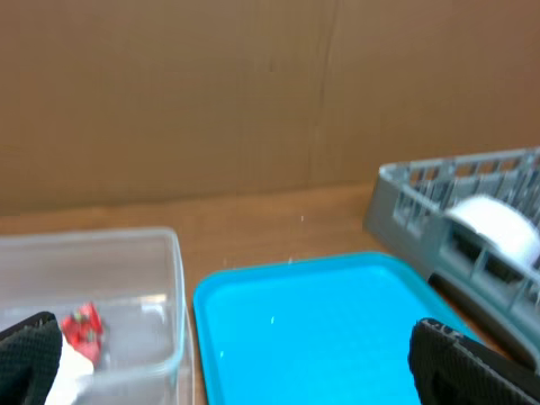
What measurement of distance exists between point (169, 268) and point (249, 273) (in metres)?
0.120

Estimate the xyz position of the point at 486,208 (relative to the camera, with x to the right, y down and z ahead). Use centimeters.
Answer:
(25.8, 0.8, 46.1)

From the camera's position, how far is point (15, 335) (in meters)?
0.072

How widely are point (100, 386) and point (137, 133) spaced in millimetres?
443

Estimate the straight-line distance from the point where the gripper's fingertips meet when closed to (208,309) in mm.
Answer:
369

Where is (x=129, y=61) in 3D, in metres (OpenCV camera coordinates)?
(-0.217, -0.218, 0.545)

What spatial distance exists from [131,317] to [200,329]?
88 millimetres

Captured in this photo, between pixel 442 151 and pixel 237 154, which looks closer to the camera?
pixel 237 154

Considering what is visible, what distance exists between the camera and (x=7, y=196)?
58.7 centimetres

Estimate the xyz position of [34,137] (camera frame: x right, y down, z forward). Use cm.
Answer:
(-38.1, -10.5, 55.6)

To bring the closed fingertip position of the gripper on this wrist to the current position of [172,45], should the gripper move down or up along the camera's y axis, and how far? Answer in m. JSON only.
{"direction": "up", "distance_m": 0.276}

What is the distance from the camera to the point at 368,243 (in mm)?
604

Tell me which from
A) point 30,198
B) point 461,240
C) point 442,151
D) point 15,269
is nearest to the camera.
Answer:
point 15,269

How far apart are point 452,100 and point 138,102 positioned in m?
0.611

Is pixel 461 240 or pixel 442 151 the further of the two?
pixel 442 151

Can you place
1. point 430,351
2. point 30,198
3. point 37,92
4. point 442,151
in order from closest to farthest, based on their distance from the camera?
1. point 430,351
2. point 37,92
3. point 30,198
4. point 442,151

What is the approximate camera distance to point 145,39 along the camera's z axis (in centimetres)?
53.7

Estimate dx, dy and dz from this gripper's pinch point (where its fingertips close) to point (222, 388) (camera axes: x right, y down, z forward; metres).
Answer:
(-0.038, 0.151, 0.263)

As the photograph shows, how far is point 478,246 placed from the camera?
0.456 metres

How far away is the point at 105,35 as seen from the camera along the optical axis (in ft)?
1.701

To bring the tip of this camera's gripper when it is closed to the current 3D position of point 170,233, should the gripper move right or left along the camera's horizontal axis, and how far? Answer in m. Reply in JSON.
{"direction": "left", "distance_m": 0.103}

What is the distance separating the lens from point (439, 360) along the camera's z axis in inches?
3.41

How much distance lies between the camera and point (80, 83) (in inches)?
21.21

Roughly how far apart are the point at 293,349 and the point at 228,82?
424mm

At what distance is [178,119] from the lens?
2.001 feet

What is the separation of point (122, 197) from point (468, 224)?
1.785 ft
